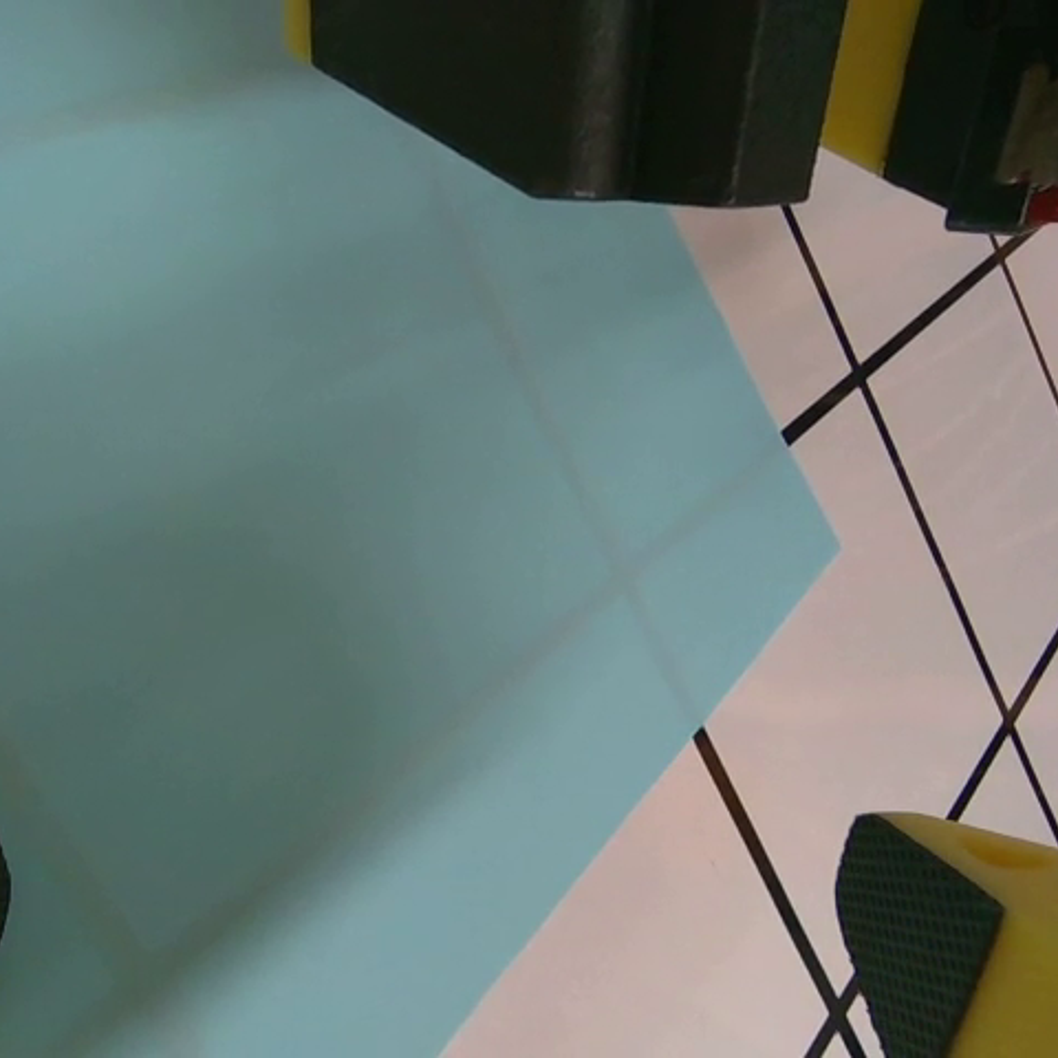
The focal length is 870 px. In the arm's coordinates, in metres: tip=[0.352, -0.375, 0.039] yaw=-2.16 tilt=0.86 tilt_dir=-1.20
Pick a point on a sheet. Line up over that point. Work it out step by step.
Sheet: at (217, 508)
Going straight down, the gripper lands at: (299, 824)
Gap right in the picture ~ -0.015 m
Gap up in the picture ~ 0.042 m
Picture right, in the arm's axes = (cos(yaw), sin(yaw)) = (cos(-2.16), sin(-2.16)) = (-0.556, -0.831)
Picture up, in the arm's axes = (-sin(yaw), cos(yaw)) = (0.831, -0.556)
Move = gap right * picture right + gap up * picture up = -0.015 * (-0.556, -0.831) + 0.042 * (0.831, -0.556) = (0.043, -0.011) m
Goal = tip + move = (0.352, -0.375) + (0.043, -0.011) = (0.395, -0.386) m
Distance to move = sqrt(0.043**2 + (-0.011)**2) = 0.044 m
Lined up already (within 0.02 m)? 0.044 >= 0.02, so no
